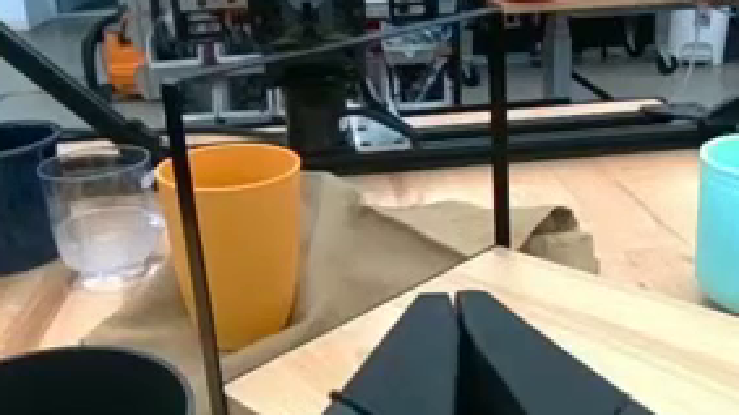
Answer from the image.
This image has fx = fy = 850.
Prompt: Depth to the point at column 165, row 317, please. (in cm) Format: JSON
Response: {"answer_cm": 49.5}

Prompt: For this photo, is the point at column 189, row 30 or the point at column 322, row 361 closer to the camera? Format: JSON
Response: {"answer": "point at column 322, row 361"}

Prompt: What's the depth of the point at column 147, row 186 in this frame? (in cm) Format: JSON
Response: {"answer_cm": 57.7}

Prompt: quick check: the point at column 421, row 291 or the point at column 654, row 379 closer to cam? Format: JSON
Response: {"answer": "point at column 654, row 379"}

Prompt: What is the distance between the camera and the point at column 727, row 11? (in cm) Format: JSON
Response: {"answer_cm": 425.3}

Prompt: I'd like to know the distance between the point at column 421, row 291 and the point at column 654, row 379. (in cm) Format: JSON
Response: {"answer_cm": 12.8}

